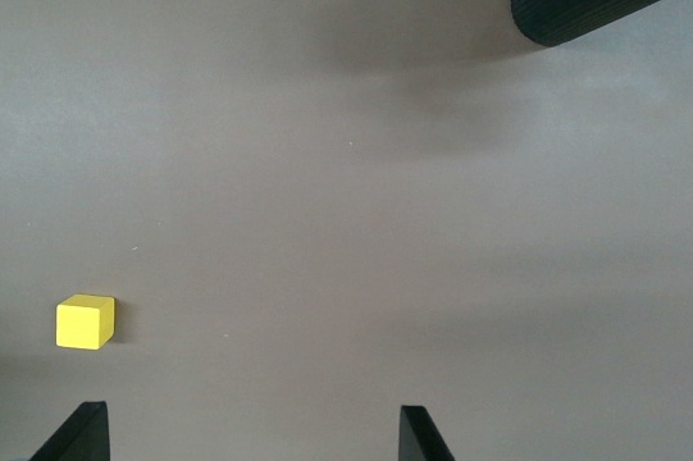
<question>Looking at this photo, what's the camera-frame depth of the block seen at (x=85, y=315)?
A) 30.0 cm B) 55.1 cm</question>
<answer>B</answer>
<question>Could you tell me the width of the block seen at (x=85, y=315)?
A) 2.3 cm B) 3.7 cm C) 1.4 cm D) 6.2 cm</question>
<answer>D</answer>
